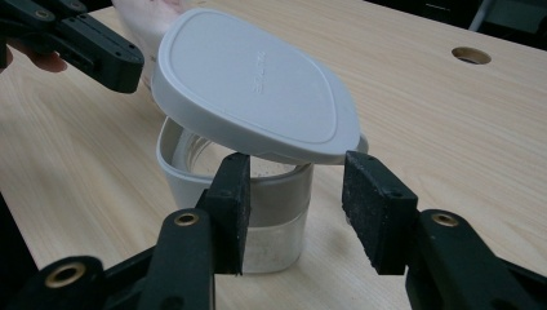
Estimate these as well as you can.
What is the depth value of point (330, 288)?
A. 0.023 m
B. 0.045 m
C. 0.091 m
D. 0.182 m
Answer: D. 0.182 m
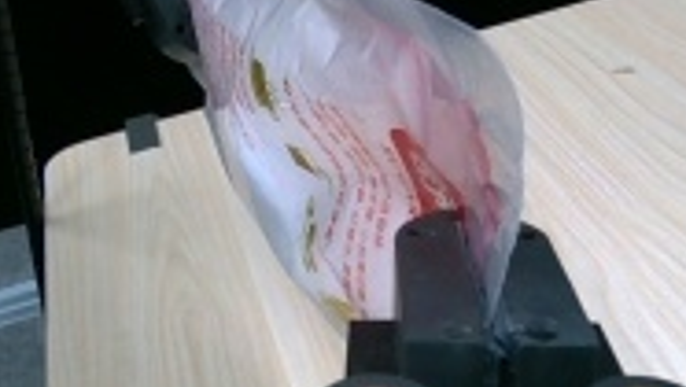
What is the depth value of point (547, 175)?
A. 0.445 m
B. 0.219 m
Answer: A. 0.445 m
